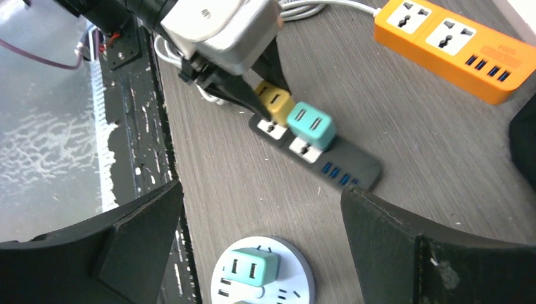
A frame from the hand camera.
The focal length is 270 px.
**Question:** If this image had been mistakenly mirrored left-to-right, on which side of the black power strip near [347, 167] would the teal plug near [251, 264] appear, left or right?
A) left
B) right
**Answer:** B

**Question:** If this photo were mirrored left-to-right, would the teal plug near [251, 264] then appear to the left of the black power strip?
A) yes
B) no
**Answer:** B

